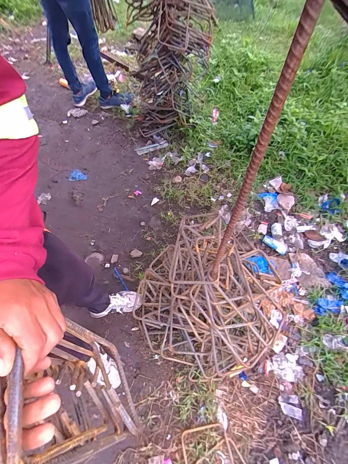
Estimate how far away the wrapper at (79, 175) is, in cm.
167.1
